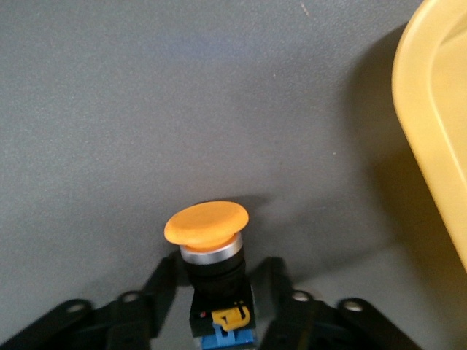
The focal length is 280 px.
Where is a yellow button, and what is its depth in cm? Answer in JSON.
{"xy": [205, 226], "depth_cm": 12.4}
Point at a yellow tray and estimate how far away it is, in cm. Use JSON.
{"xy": [430, 63], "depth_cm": 10.2}
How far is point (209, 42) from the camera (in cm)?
13.0
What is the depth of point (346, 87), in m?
0.14
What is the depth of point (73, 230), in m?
0.15
